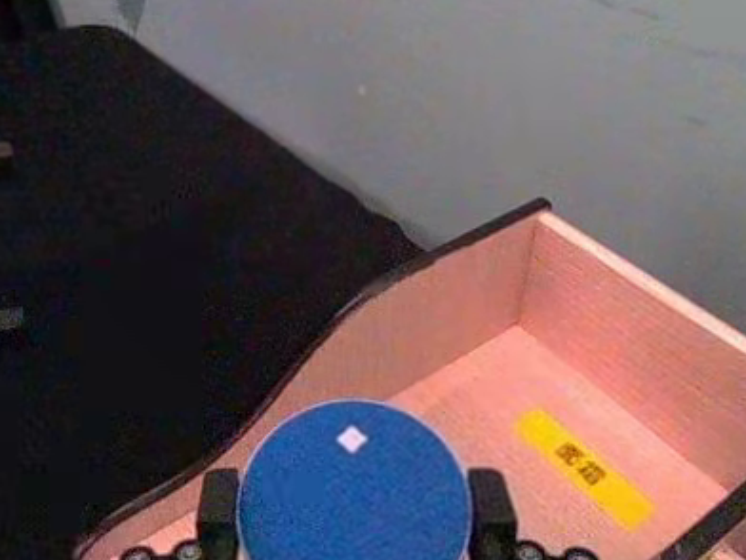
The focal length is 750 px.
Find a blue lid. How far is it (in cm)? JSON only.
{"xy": [354, 505], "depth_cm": 15.0}
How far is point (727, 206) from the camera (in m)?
0.294
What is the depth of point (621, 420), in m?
0.257
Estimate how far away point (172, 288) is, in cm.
44.4
